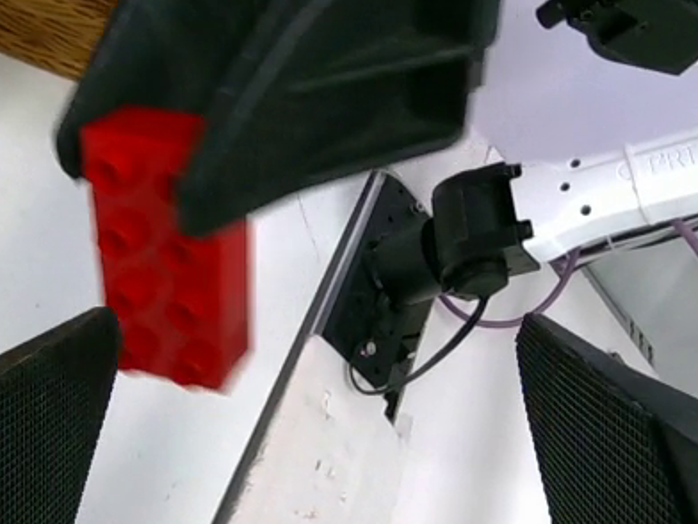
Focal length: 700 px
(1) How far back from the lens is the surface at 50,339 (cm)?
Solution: 12.1 centimeters
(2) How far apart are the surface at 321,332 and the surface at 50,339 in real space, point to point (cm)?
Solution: 39.9 centimeters
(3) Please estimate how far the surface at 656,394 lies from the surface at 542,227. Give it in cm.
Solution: 39.2 centimeters
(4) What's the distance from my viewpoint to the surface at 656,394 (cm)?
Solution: 10.0 centimeters
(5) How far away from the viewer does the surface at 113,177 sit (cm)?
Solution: 14.3 centimeters
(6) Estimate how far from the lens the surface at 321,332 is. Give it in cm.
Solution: 51.7 centimeters
